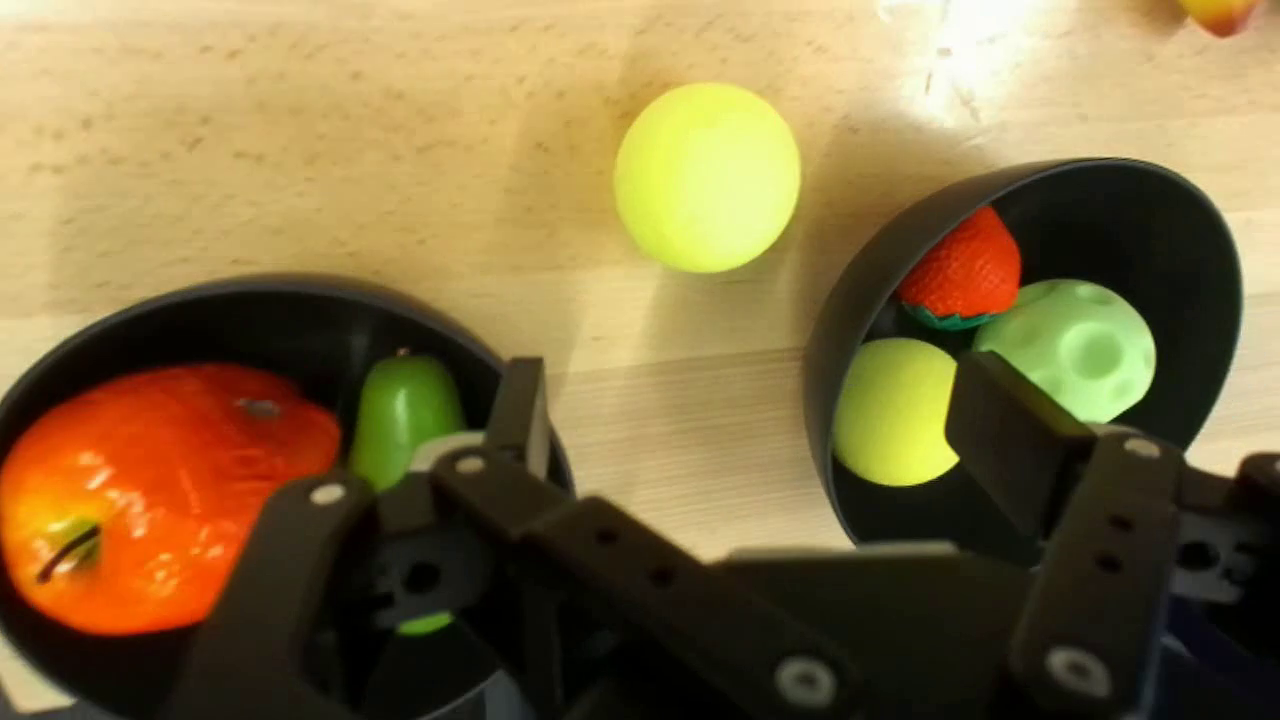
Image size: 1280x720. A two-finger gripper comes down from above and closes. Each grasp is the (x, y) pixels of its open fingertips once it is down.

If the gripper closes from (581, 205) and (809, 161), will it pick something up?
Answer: Yes

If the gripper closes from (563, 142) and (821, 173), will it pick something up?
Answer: Yes

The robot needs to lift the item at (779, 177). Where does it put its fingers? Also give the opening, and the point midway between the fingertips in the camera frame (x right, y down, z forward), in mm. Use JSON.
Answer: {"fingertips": [[638, 281], [759, 58]], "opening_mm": 81, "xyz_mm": [18, -62, 242]}

